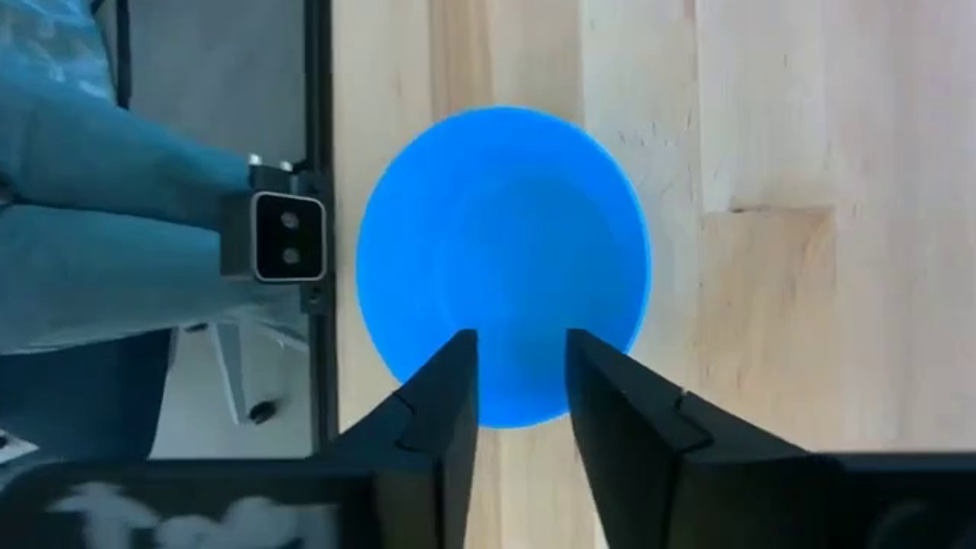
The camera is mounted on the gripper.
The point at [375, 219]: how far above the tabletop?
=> approx. 44 mm
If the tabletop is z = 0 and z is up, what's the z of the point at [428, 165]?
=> approx. 37 mm
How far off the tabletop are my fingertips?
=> approx. 109 mm
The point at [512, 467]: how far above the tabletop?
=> approx. 0 mm
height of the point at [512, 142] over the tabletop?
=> approx. 34 mm
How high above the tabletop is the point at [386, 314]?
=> approx. 39 mm
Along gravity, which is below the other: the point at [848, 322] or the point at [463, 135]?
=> the point at [848, 322]
